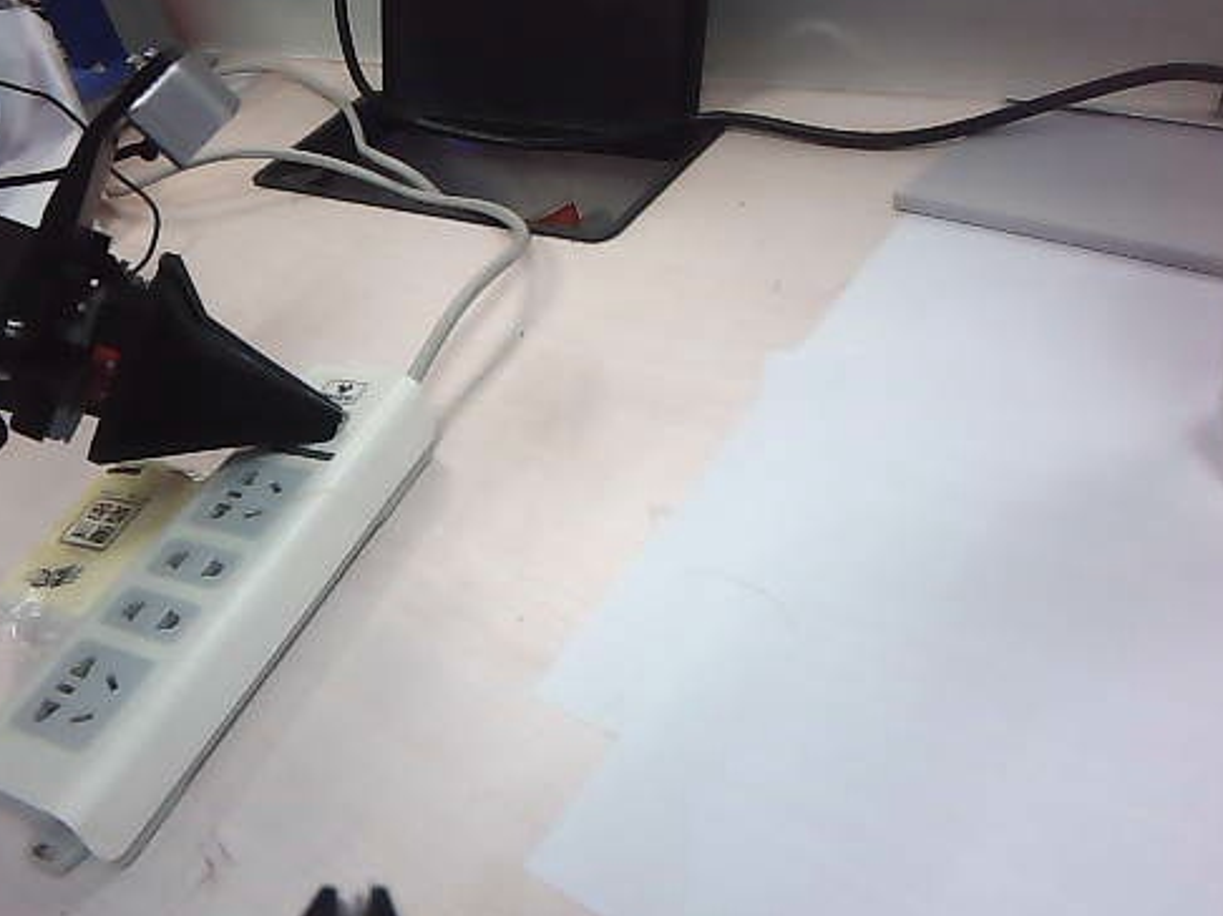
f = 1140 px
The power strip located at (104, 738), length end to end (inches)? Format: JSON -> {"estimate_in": 7.7}
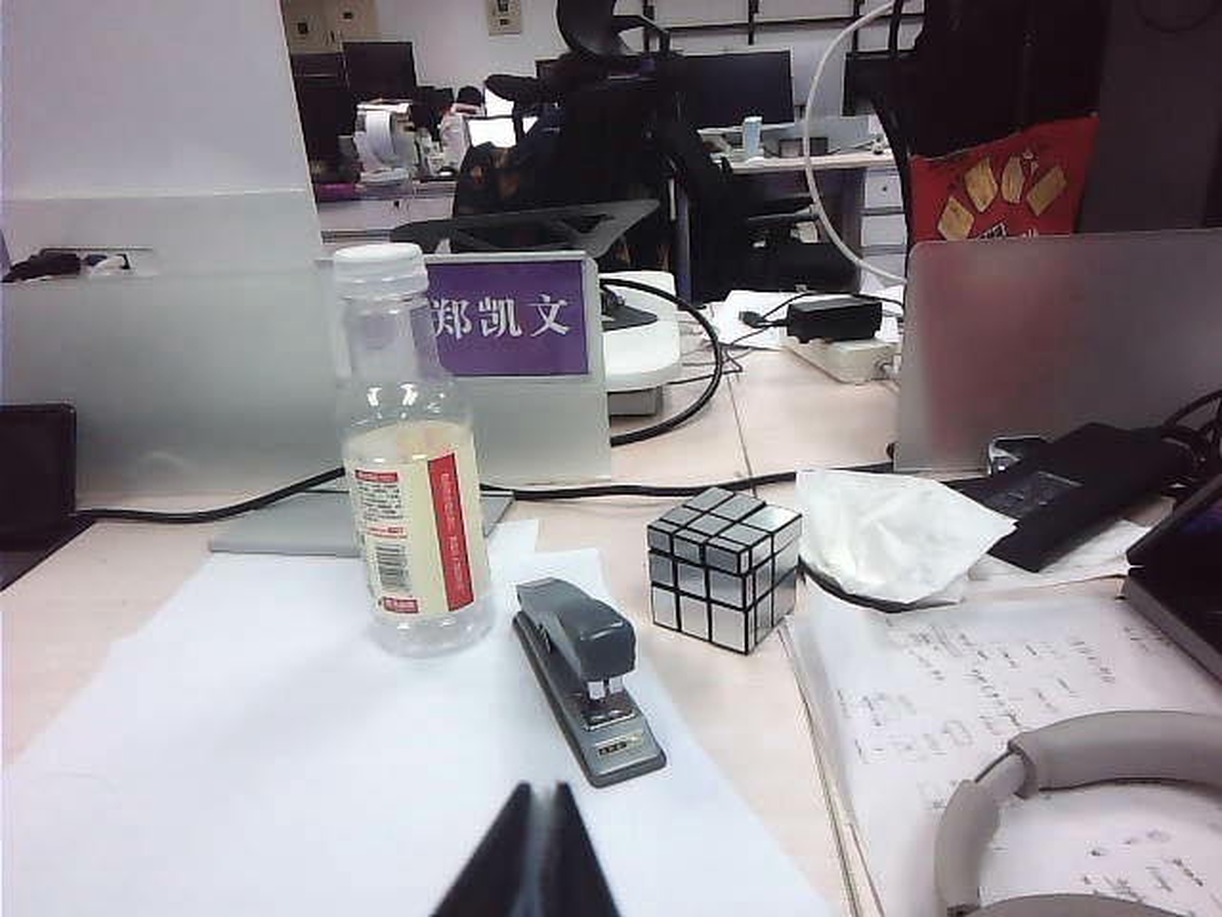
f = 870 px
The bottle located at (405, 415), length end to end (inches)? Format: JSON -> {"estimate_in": 8.0}
